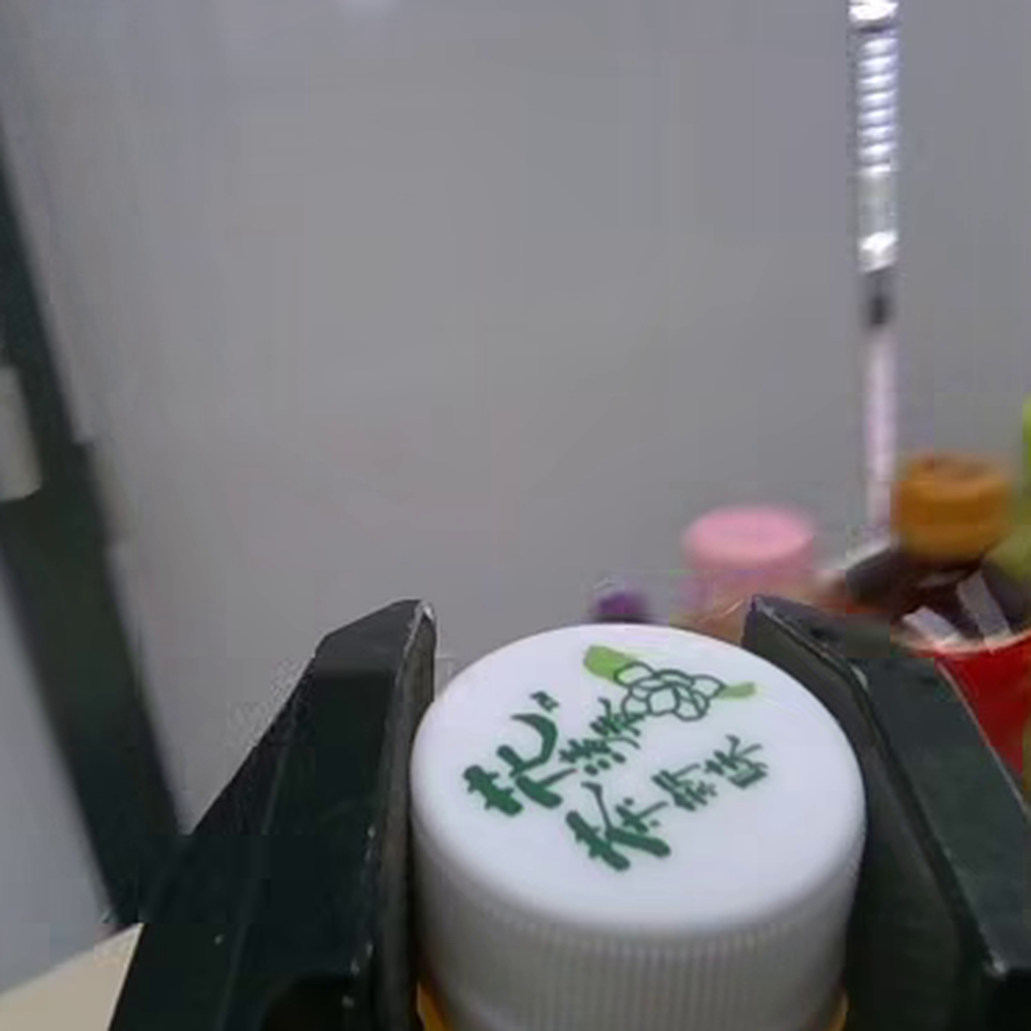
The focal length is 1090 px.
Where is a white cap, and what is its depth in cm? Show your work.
Position in the image: (642, 814)
Opposite edges: (418, 873), (855, 873)
Size in pixels = 855 - 418 = 437 px
Actual size: about 2.7 cm
Depth = focal length * actual size / size in pixels = 1090 * 2.7 / 437 = 6.7 cm
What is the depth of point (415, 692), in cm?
8.4
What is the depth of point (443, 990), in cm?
7.2
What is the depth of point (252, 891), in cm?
6.1
